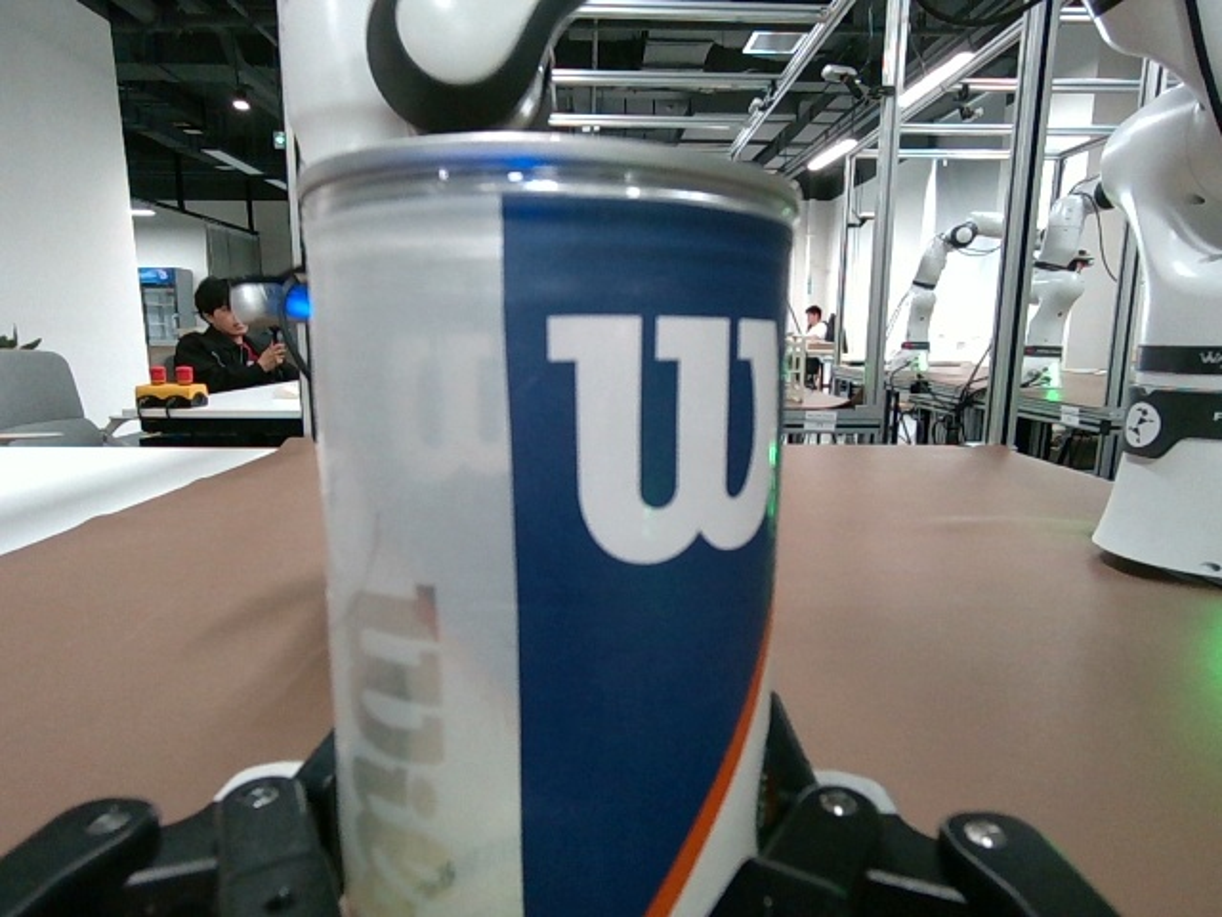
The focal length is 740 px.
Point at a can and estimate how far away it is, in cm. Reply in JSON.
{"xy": [548, 339], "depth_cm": 8.5}
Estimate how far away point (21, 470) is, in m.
1.042
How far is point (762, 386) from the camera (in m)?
0.098
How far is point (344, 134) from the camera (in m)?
0.154
